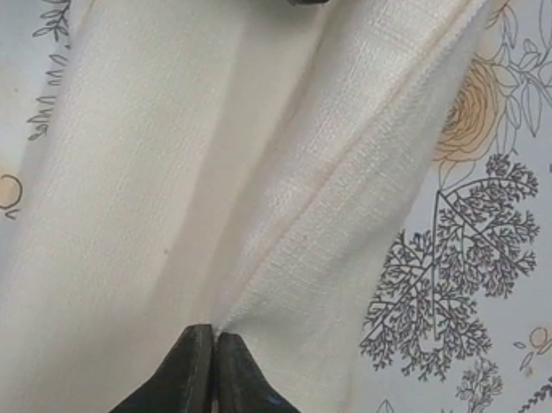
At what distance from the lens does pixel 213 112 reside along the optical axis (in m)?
0.18

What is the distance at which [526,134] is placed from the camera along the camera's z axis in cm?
22.6

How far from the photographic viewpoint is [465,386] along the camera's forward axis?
8.65 inches

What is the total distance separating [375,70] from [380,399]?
11.3cm

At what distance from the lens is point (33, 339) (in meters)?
0.16

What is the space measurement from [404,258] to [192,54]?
0.09m

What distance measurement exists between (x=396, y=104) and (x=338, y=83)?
0.61 inches

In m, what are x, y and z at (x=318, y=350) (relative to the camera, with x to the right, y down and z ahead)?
(0.011, 0.037, 0.160)

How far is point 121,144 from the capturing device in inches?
6.53

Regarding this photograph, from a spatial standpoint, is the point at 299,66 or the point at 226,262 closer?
the point at 226,262

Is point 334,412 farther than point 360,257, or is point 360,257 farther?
point 334,412

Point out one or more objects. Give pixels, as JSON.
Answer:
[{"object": "napkin", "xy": [249, 168]}]

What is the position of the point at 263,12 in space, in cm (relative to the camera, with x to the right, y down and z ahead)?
(-0.4, -5.3, 18.1)

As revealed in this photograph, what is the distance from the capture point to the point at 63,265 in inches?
6.35

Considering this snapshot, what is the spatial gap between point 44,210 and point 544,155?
168 mm

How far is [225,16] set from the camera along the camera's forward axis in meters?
0.18

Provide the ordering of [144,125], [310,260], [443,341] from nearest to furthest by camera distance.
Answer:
[310,260] → [144,125] → [443,341]

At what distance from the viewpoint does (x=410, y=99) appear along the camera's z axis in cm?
14.3
